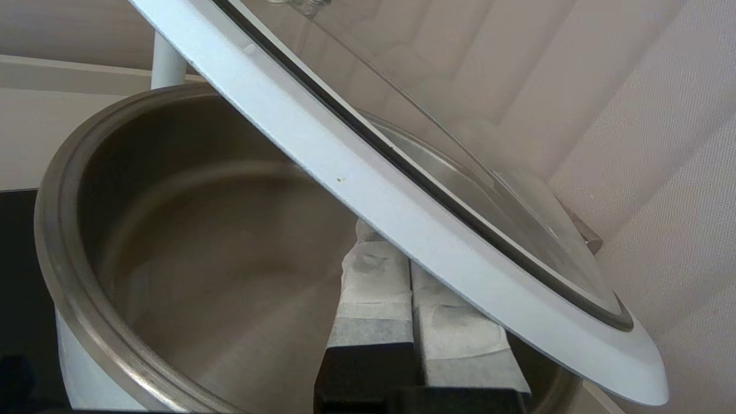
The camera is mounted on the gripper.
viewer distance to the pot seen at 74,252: 6 inches
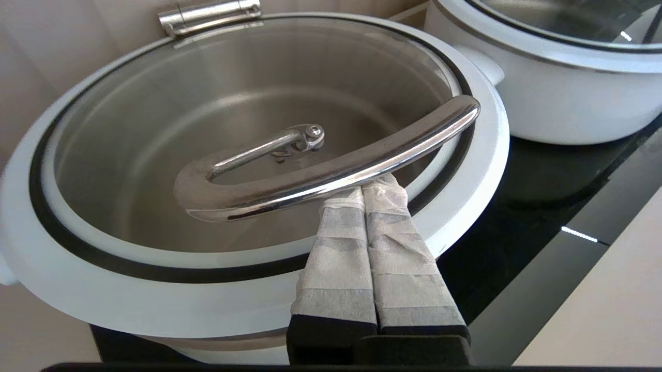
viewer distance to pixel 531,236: 14 inches
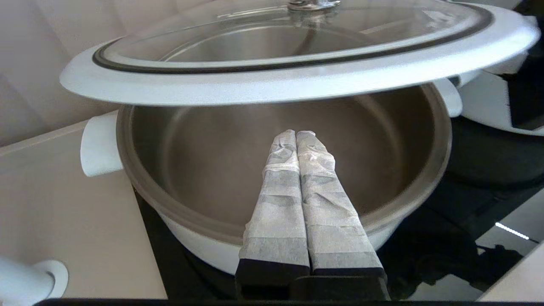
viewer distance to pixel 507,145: 17 inches
